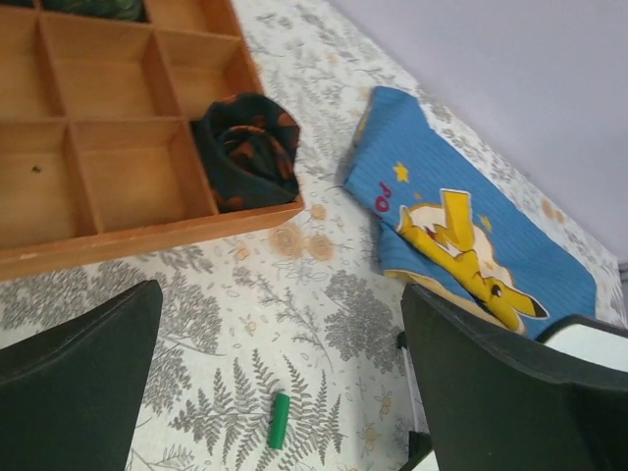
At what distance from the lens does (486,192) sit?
25.16 inches

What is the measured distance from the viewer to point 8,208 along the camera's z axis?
270 mm

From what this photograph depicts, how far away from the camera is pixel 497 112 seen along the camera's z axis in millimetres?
676

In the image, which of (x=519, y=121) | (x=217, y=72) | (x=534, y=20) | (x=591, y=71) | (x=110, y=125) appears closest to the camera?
(x=110, y=125)

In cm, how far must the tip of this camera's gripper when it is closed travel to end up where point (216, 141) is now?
20.3

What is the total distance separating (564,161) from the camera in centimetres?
72.7

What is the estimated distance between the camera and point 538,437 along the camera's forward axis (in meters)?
0.073

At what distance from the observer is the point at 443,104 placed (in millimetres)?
674

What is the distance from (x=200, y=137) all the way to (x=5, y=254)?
14.8cm

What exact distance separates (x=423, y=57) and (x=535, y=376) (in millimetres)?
633

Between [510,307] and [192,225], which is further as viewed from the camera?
[510,307]

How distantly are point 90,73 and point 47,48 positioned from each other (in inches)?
2.28

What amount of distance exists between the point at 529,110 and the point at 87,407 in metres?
0.722

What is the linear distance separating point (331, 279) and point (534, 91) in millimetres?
447

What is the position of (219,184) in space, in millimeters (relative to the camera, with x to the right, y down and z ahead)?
(-72, -38, 319)

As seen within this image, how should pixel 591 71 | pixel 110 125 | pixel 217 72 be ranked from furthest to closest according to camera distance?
pixel 591 71 → pixel 217 72 → pixel 110 125

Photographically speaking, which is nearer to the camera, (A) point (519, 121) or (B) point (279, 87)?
(B) point (279, 87)

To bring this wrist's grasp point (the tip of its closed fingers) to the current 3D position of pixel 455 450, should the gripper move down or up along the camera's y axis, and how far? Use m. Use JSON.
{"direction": "down", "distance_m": 0.033}

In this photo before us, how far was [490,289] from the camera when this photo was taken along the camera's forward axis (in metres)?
0.539

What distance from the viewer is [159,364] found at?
0.301 metres

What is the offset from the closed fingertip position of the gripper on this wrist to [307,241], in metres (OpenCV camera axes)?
(0.004, -0.014, 0.272)

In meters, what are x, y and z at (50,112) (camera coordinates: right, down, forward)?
(-0.194, -0.091, 0.299)

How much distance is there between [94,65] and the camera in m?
0.341

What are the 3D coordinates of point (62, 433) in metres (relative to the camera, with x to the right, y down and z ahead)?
(-0.050, 0.039, 0.080)

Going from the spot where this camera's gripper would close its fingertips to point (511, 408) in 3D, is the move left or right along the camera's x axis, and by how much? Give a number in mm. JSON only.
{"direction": "right", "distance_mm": 48}

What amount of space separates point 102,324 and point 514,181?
0.753 meters

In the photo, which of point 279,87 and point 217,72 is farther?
point 279,87
